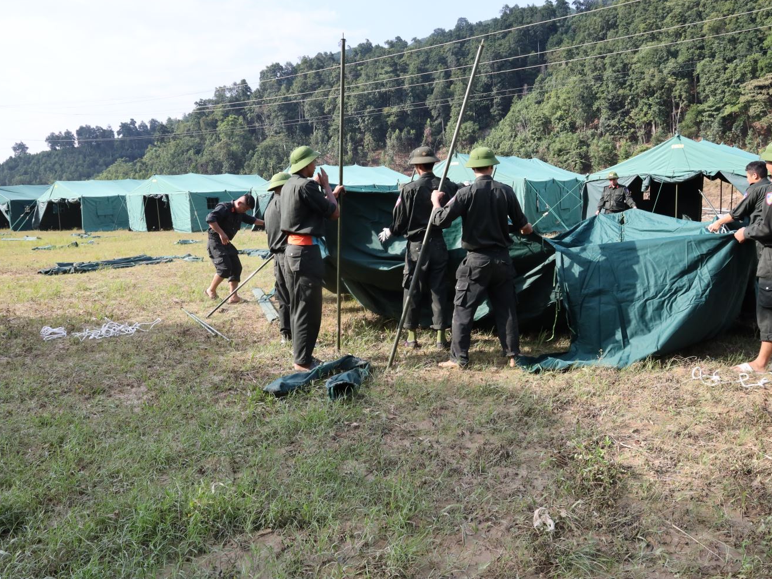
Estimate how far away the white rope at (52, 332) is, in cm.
643.4
